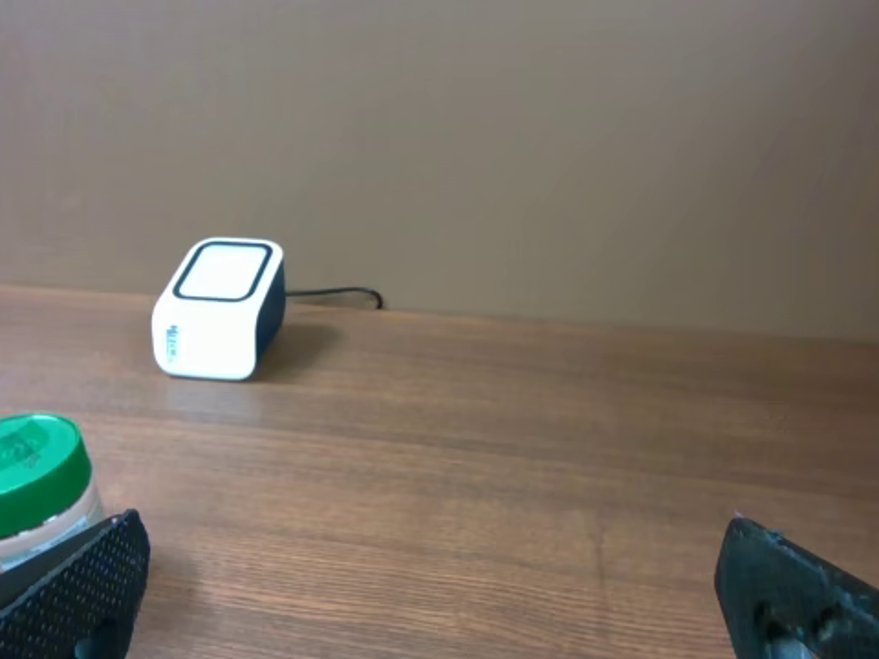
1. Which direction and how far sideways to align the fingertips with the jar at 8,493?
Should be 0.181 metres to the left.
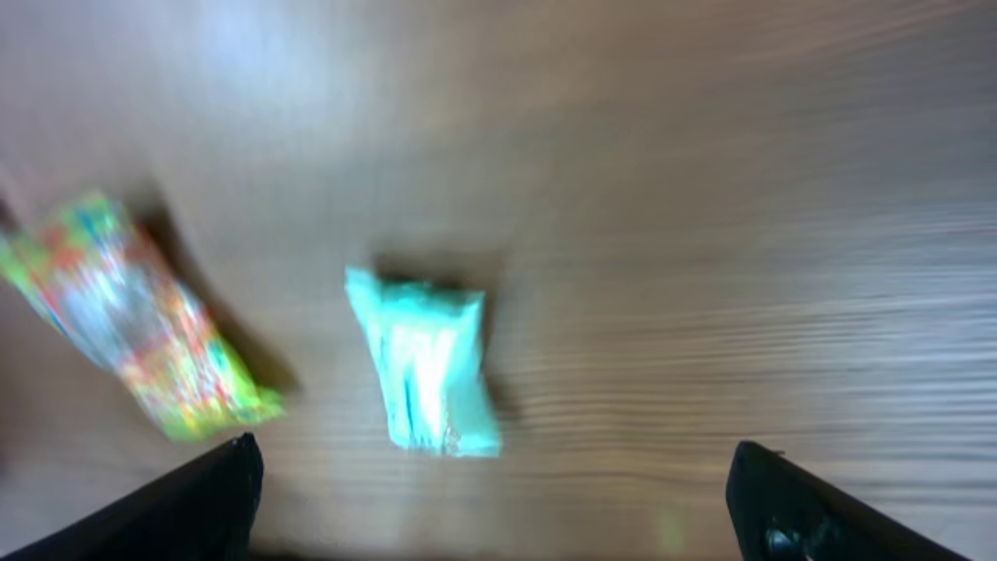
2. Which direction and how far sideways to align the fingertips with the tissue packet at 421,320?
Should be 0.045 metres to the left.
